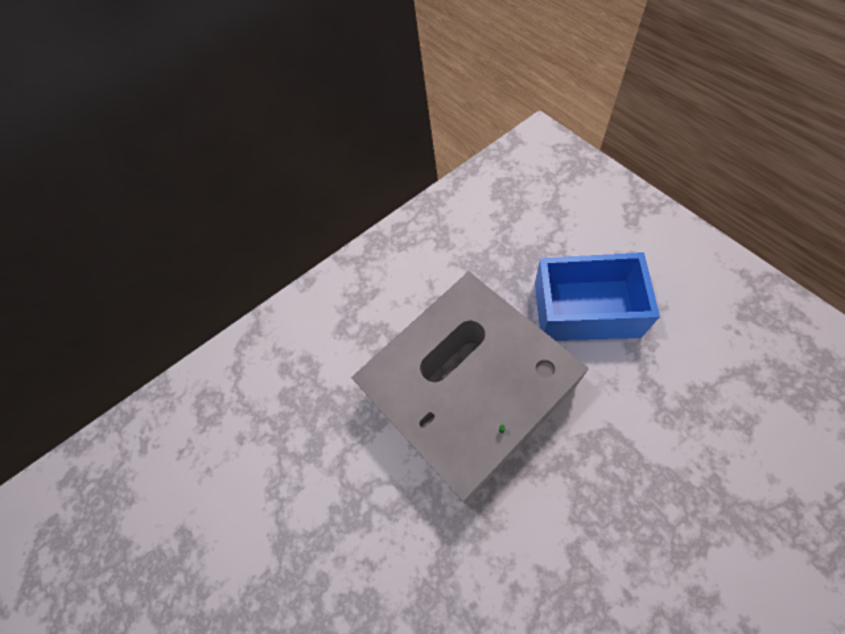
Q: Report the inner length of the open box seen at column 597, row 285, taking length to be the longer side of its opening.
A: ~8.3 centimetres
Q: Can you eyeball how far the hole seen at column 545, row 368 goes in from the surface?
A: ~0.6 centimetres
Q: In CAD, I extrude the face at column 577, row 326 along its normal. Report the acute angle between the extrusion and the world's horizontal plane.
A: ~1°
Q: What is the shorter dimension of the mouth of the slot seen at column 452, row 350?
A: ~2.7 centimetres
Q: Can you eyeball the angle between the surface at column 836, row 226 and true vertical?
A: ~0°
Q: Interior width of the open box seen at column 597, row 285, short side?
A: ~5.5 centimetres
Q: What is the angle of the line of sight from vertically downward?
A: ~26°
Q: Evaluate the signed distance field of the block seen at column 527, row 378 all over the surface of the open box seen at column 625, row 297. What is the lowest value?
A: ~1.3 centimetres
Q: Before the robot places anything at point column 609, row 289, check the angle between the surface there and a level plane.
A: ~0°
